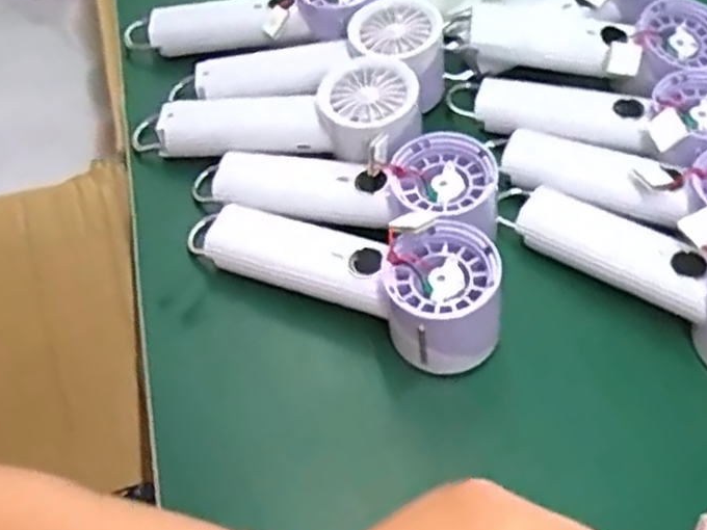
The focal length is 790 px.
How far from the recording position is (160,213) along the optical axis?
521mm

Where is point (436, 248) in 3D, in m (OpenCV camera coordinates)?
(0.046, -0.010, 0.441)

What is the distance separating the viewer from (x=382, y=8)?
0.531 m

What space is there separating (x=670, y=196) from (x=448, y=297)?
16.0 cm

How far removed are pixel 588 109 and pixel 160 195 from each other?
297 mm

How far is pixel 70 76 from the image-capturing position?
0.792 metres

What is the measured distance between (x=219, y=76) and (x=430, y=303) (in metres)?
0.240

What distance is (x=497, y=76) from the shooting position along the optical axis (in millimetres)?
560

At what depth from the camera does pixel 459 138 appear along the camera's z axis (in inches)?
18.63

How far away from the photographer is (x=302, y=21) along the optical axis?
563 millimetres

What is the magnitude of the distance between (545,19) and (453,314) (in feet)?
0.982

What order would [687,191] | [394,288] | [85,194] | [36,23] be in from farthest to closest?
[36,23] > [85,194] > [687,191] > [394,288]

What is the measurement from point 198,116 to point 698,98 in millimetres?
334

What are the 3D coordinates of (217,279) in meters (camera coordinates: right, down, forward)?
(-0.084, 0.007, 0.493)

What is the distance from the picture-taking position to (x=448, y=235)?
17.28 inches

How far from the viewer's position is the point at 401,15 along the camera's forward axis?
1.736ft

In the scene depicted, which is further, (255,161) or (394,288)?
(255,161)

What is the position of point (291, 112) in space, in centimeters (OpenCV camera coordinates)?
(-4.1, -10.1, 51.0)

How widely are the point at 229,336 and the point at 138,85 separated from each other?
22.4 centimetres

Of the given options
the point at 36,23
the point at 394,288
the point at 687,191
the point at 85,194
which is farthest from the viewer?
the point at 36,23

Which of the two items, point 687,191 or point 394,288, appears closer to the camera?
point 394,288

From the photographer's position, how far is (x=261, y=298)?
0.478 m
